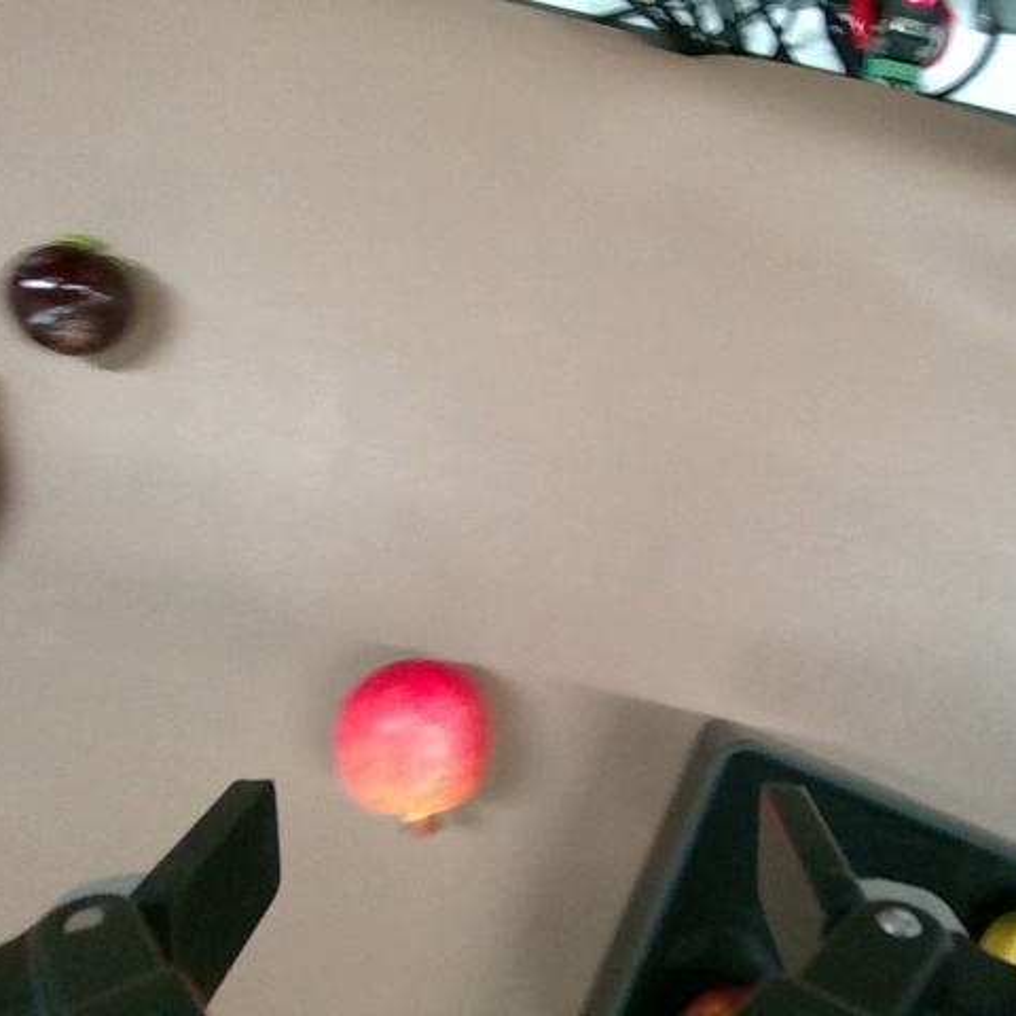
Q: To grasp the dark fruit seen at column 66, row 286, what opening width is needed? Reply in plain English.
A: A grasp on the dark fruit seen at column 66, row 286 requires a jaw opening of about 6.0 cm.
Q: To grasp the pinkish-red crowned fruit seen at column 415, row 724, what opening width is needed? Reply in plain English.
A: A grasp on the pinkish-red crowned fruit seen at column 415, row 724 requires a jaw opening of about 7.6 cm.
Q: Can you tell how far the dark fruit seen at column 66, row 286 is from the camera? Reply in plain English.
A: The dark fruit seen at column 66, row 286 has a depth from the camera of 42.2 cm.
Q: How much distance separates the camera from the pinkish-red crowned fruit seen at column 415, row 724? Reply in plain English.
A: The range from the camera to the pinkish-red crowned fruit seen at column 415, row 724 is 38.3 cm.
